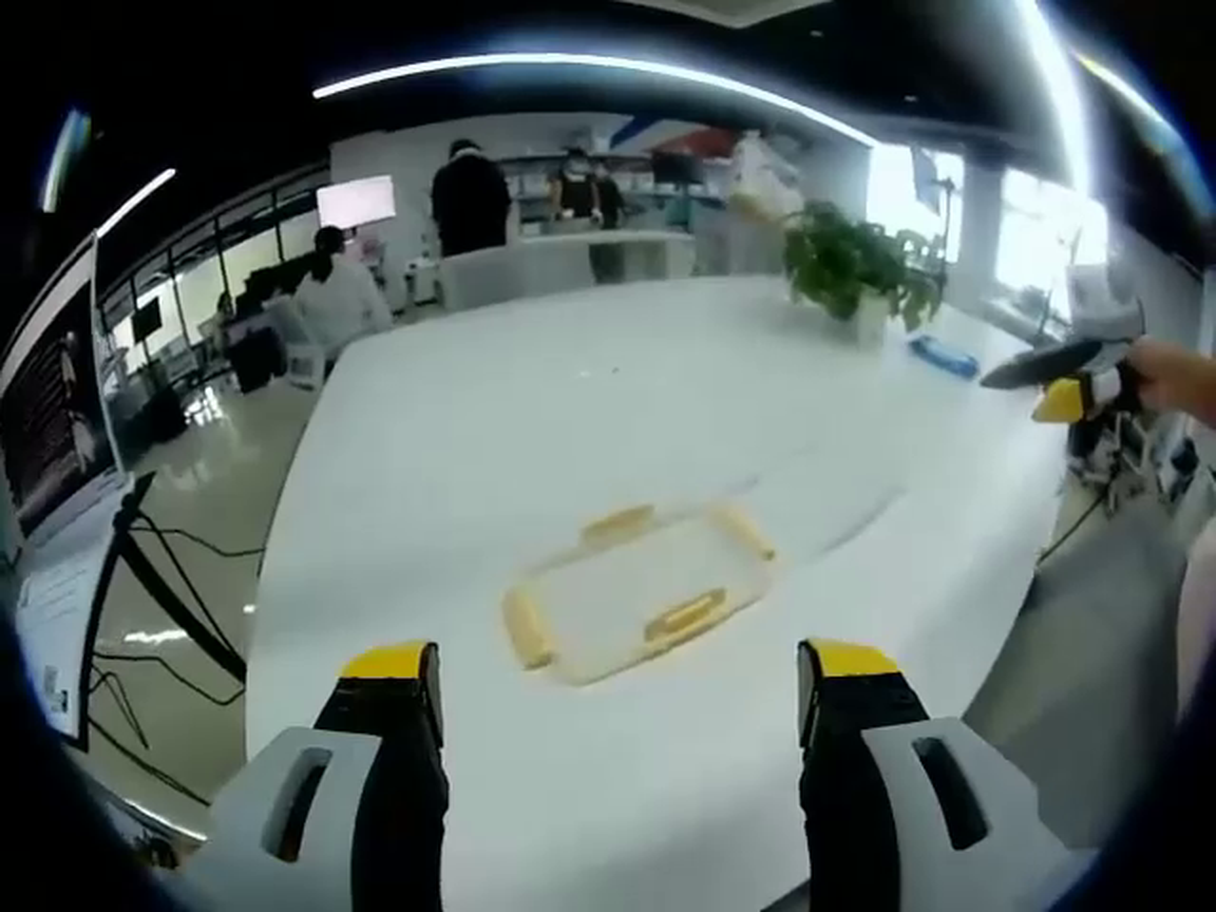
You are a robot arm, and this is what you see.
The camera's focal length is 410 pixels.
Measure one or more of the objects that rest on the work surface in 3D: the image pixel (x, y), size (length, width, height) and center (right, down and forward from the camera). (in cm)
- clear plastic container: [637, 586], [20.8, 11.5, 2.9], [2.7, 8.3, 27.8] cm

